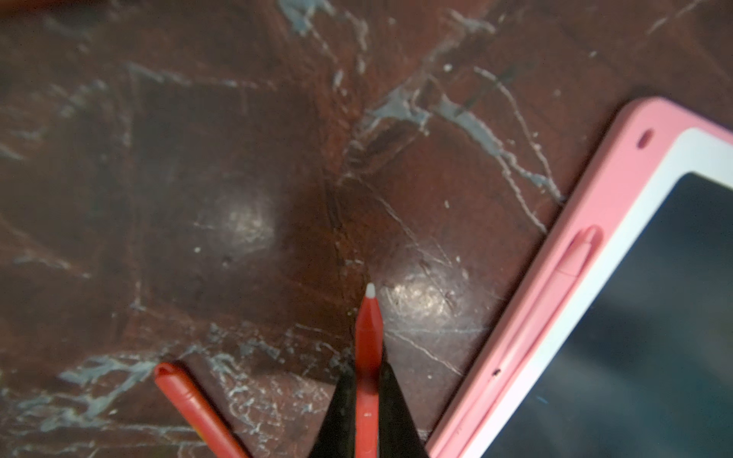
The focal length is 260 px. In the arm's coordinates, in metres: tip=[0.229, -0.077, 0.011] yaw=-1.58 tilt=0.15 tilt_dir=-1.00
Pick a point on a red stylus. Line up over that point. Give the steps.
Red stylus: pixel (367, 341)
Where the gripper would land: (365, 373)
Offset right in the picture ≈ 0.001 m
Offset up in the picture ≈ 0.018 m
Picture right, in the arm's axes = (cos(yaw), sin(yaw)) = (cos(-1.58), sin(-1.58)) = (-0.009, -1.000)
Picture up, in the arm's axes = (-sin(yaw), cos(yaw)) = (1.000, -0.009)
Move = offset right * picture right + offset up * picture up = 0.001 * (-0.009, -1.000) + 0.018 * (1.000, -0.009) = (0.018, -0.001) m
Goal = tip + move = (0.229, -0.077) + (0.018, -0.001) = (0.247, -0.078) m
Length of the move = sqrt(0.018^2 + (-0.001)^2) = 0.018 m
Already lined up (within 0.02 m)? 0.018 < 0.02, so yes
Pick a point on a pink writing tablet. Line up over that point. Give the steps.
Pink writing tablet: pixel (531, 317)
Where the gripper would land: (365, 373)
Offset right in the picture ≈ 0.056 m
Offset up in the picture ≈ 0.024 m
Picture right, in the arm's axes = (cos(yaw), sin(yaw)) = (cos(-1.58), sin(-1.58)) = (-0.009, -1.000)
Picture up, in the arm's axes = (-sin(yaw), cos(yaw)) = (1.000, -0.009)
Move = offset right * picture right + offset up * picture up = 0.056 * (-0.009, -1.000) + 0.024 * (1.000, -0.009) = (0.023, -0.056) m
Goal = tip + move = (0.229, -0.077) + (0.023, -0.056) = (0.252, -0.133) m
Length of the move = sqrt(0.023^2 + (-0.056)^2) = 0.061 m
Already lined up (within 0.02 m)? 0.061 >= 0.02, so no
